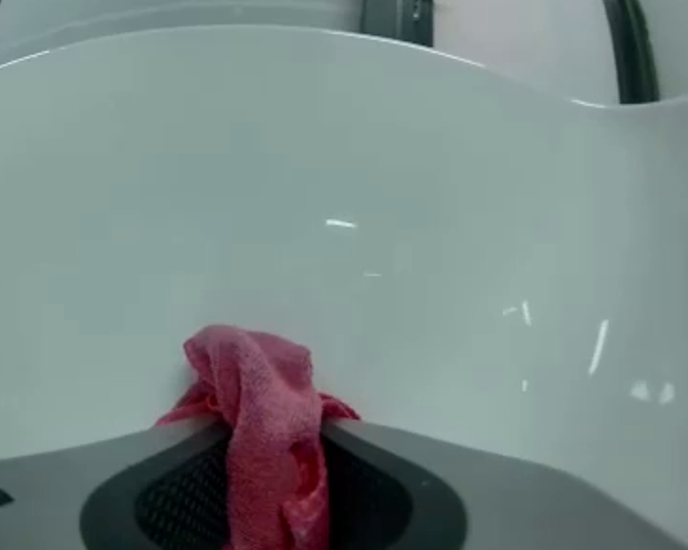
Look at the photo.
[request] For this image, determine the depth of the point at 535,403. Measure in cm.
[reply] I'd say 11.4cm.
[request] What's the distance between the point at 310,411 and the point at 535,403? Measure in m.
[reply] Best guess: 0.102m.
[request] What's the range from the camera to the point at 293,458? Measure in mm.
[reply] 77mm, roughly.
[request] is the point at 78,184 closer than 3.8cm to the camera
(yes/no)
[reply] No.
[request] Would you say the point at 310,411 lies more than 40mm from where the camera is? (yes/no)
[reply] Yes.
